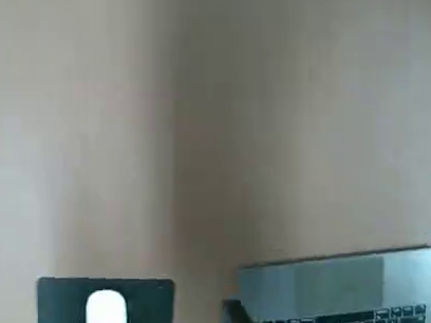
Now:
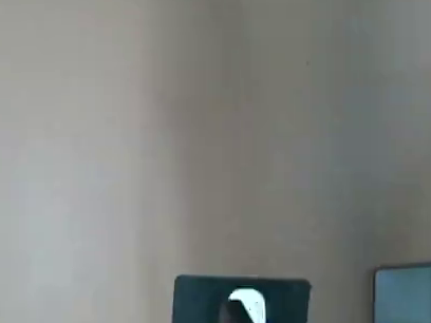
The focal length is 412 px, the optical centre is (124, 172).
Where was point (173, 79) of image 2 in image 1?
[15, 81]
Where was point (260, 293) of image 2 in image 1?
[120, 294]
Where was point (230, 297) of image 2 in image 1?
[90, 298]
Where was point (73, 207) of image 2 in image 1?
out of view
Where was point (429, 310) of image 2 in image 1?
[293, 306]
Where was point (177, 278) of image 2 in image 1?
[40, 279]
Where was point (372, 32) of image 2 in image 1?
[221, 25]
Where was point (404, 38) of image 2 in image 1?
[255, 31]
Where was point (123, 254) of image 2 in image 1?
out of view
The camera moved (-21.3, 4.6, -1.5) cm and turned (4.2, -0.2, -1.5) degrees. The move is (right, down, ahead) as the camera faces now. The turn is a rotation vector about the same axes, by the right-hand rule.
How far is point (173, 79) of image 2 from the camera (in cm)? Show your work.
Match in image 1: (15, 81)
Lens distortion: small
Corrected for the turn = (15, 81) rotated by (-4.2, 0.2, 1.5) degrees = (20, 110)
Shift in x = 20 - 173 = -153 px
Pixels from centre = 20 - 124 = -104 px
Depth = (focal length * move right - pixels from centre * move ahead) / shift = (412 * (-21.3) - (-104) * (-1.5)) / (-153) = (-8775.6 - 156) / (-153) = -8931.6 / (-153) = 58.4 cm
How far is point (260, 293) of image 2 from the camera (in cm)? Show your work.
Match in image 1: (120, 294)
Lens distortion: small
Corrected for the turn = (120, 294) rotated by (-4.2, 0.2, 1.5) degrees = (118, 327)
Shift in x = 118 - 260 = -142 px
Pixels from centre = 118 - 124 = -6 px
Depth = (focal length * move right - pixels from centre * move ahead) / shift = (412 * (-21.3) - (-6) * (-1.5)) / (-142) = (-8775.6 - 9) / (-142) = -8784.6 / (-142) = 61.9 cm
